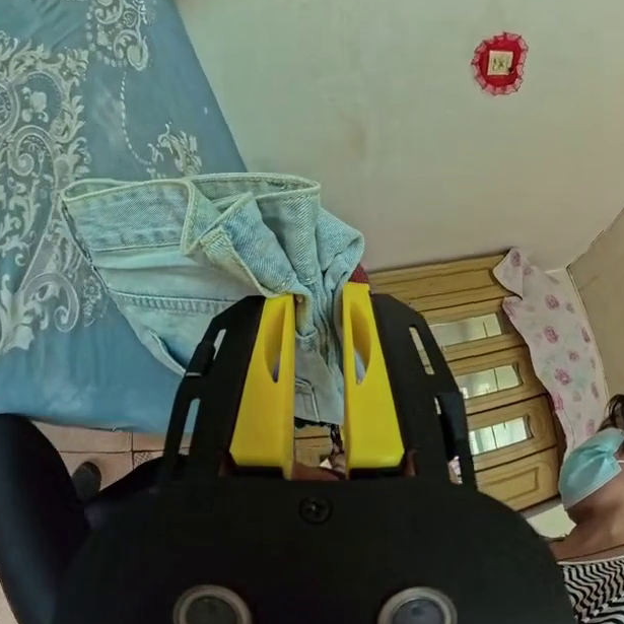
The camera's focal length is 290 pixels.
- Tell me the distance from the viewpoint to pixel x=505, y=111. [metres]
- The camera is 0.845 metres from pixel x=505, y=111.
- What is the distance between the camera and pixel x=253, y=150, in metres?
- I'd estimate 1.011 metres.
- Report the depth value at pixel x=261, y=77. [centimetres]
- I'd say 73.6 centimetres.
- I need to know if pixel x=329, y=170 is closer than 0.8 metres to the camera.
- No
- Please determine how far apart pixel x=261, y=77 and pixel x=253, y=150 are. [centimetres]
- I get 31.0 centimetres.
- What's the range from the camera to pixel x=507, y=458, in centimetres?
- That's 147.0 centimetres.
